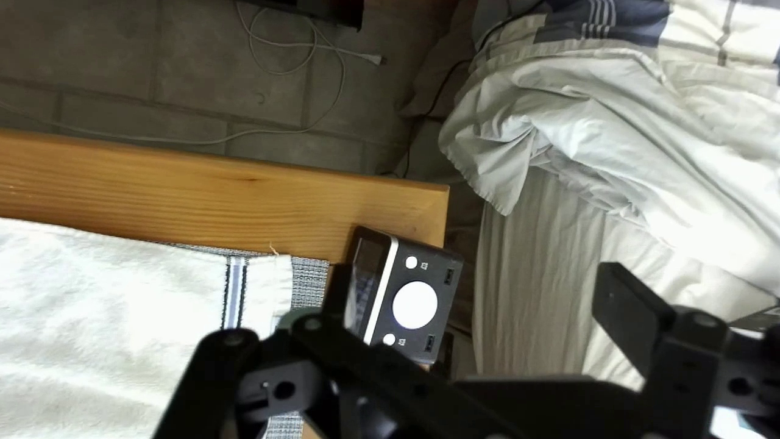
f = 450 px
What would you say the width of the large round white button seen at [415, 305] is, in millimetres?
About 39 mm.
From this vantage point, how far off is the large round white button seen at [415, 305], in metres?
About 0.363 m.
